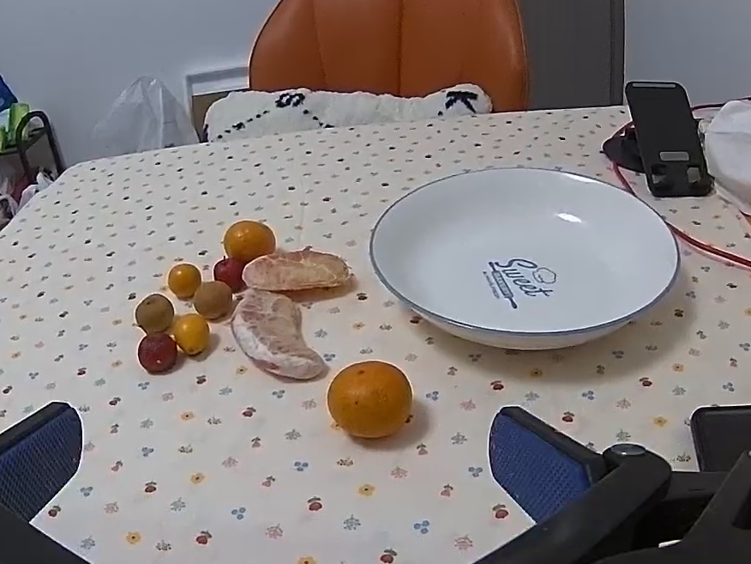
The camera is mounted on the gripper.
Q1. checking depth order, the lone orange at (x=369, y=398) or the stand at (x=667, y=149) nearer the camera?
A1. lone orange

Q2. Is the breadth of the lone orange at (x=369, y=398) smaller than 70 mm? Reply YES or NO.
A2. YES.

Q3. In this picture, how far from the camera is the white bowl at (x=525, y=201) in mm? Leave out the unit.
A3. 461

